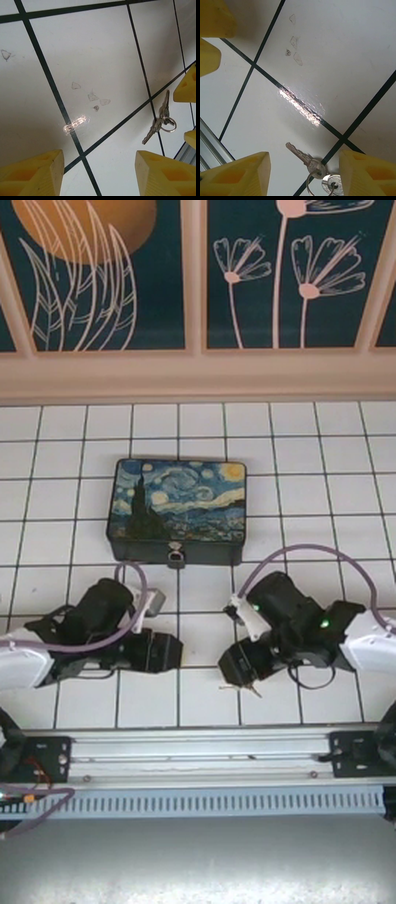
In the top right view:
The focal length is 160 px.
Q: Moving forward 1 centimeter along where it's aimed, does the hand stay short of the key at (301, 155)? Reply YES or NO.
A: YES.
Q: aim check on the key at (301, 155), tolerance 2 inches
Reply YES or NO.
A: YES.
